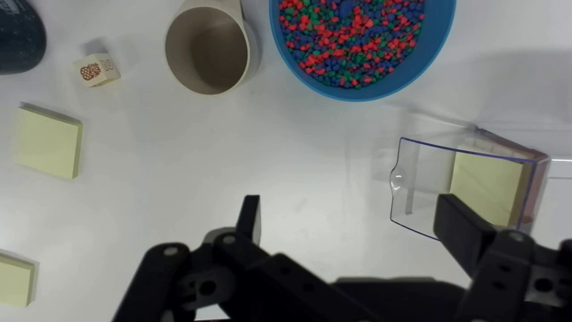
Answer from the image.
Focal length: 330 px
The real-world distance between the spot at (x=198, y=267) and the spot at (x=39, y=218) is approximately 496 millimeters.
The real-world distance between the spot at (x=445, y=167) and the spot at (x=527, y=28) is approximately 180 millimeters.
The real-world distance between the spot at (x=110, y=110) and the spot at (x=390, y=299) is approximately 428 millimeters.
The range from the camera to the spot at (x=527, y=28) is 368 millimeters.
